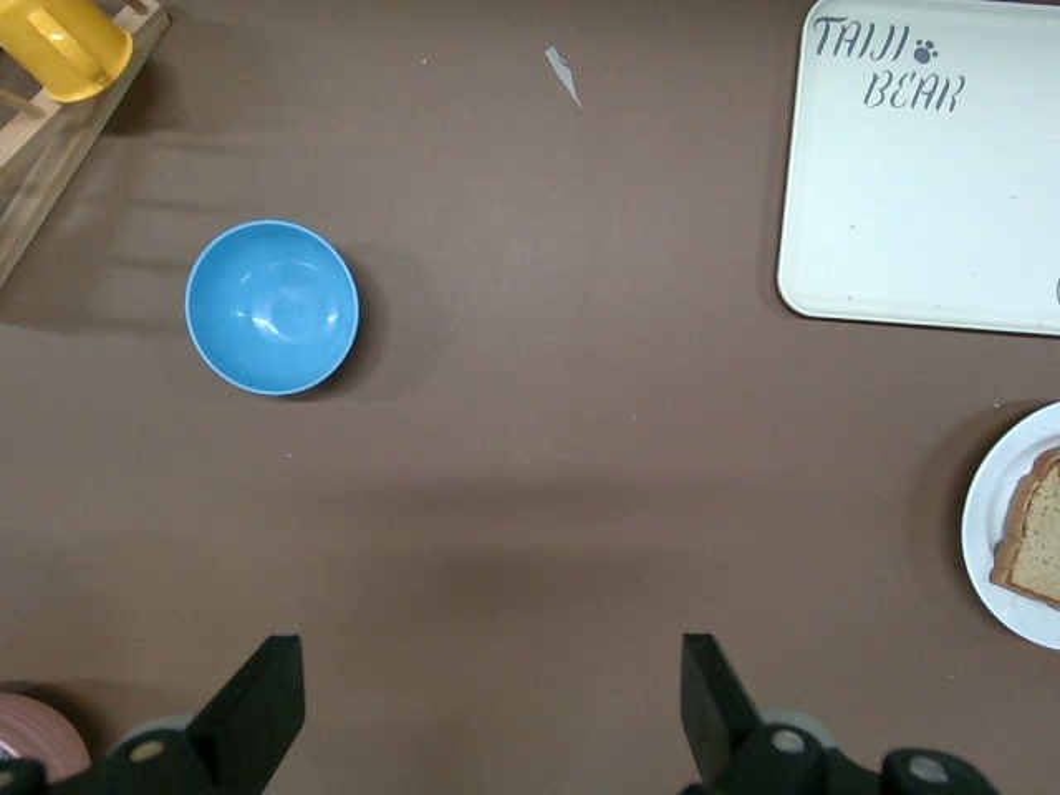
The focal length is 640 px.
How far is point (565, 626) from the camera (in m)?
0.573
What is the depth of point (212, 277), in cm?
50.4
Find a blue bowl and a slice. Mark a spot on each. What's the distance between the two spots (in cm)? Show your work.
Blue bowl: pixel (270, 298), depth: about 53.4 cm
Slice: pixel (1029, 550), depth: about 53.0 cm
Difference across the image: about 66.6 cm
Depth difference = 53.4 - 53.0 = 0.4 cm
Straight-line distance = sqrt(difference across the image^2 + depth difference^2) = sqrt(66.6^2 + 0.4^2) = 66.6 cm
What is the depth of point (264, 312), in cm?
53.6
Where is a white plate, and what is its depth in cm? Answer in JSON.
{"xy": [1032, 620], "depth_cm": 55.5}
